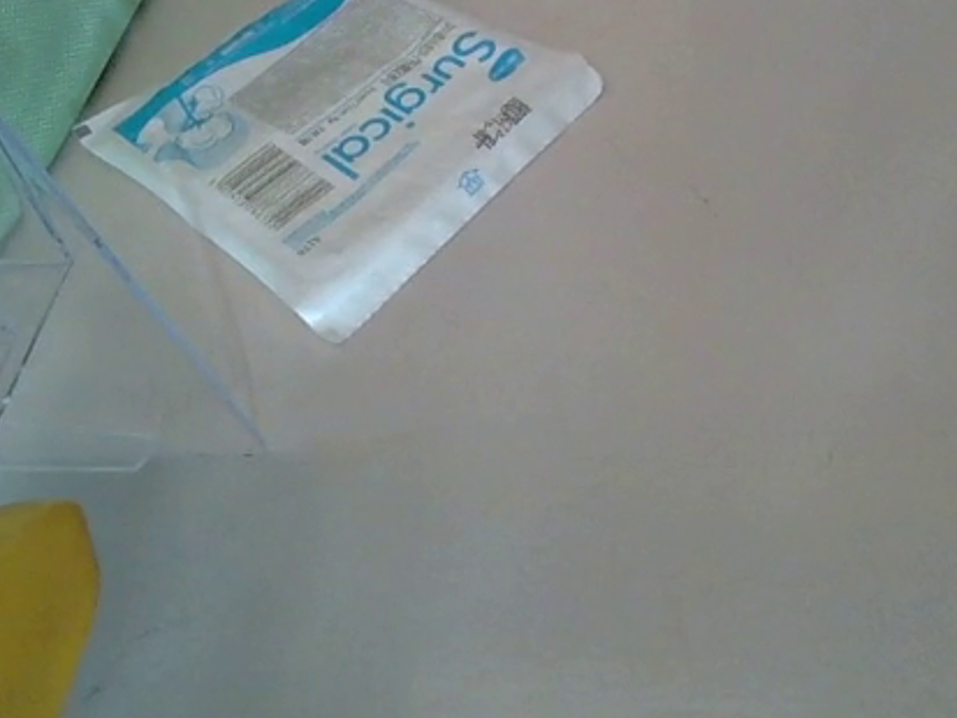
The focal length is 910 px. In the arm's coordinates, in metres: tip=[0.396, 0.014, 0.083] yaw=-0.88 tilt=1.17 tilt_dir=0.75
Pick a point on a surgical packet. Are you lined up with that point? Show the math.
Surgical packet: at (355, 135)
Going straight down, the gripper lands at: (602, 715)
Error right in the picture ~ -0.060 m
Error up in the picture ~ 0.138 m
Picture right, in the arm's axes = (cos(yaw), sin(yaw)) = (cos(-0.88), sin(-0.88)) = (0.637, -0.771)
Picture up, in the arm's axes = (-sin(yaw), cos(yaw)) = (0.771, 0.637)
Move = error right * picture right + error up * picture up = -0.060 * (0.637, -0.771) + 0.138 * (0.771, 0.637) = (0.068, 0.134) m
Target = tip + move = (0.396, 0.014) + (0.068, 0.134) = (0.464, 0.148) m
Distance to move = sqrt(0.068**2 + 0.134**2) = 0.150 m
Lined up (within 0.02 m)? 0.150 >= 0.02, so no
